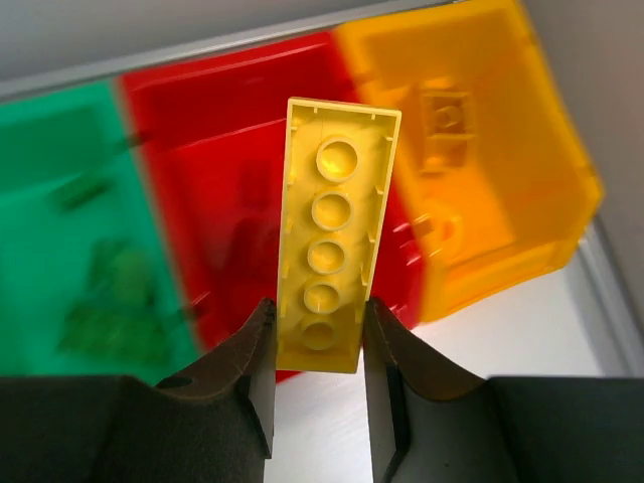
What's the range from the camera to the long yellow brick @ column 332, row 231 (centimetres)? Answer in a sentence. In camera coordinates, the long yellow brick @ column 332, row 231 has a depth of 12.0 centimetres.
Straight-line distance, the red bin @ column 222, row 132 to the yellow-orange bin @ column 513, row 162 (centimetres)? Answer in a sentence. The vector from the red bin @ column 222, row 132 to the yellow-orange bin @ column 513, row 162 has a length of 20.4 centimetres.
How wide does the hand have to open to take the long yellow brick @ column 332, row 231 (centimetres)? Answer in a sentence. To grasp the long yellow brick @ column 332, row 231, the gripper must open about 3.0 centimetres.
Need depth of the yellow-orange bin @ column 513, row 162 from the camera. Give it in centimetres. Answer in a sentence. From where the picture was taken, the yellow-orange bin @ column 513, row 162 is about 27.6 centimetres away.
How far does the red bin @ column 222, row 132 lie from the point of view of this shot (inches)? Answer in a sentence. The z-distance from the camera to the red bin @ column 222, row 132 is 10.7 inches.
